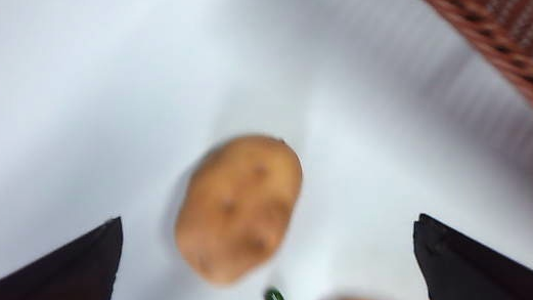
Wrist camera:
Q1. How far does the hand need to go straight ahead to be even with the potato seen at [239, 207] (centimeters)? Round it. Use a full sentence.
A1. Along the gripper's pointing direction, the potato seen at [239, 207] lies ahead of the fingertips by 11 cm.

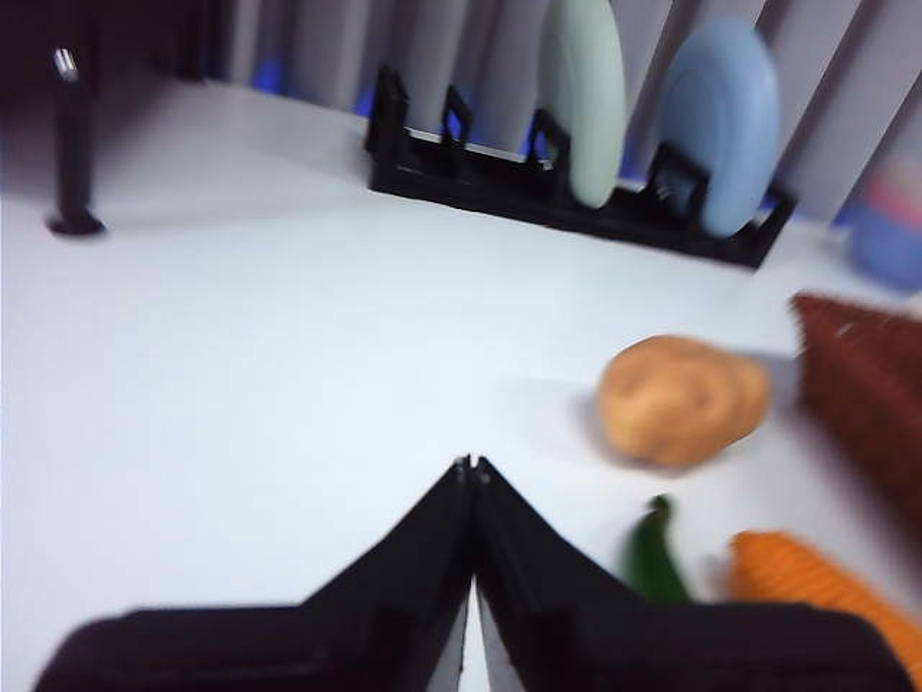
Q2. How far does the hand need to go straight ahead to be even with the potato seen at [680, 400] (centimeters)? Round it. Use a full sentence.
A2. Along the gripper's pointing direction, the potato seen at [680, 400] lies ahead of the fingertips by 16 cm.

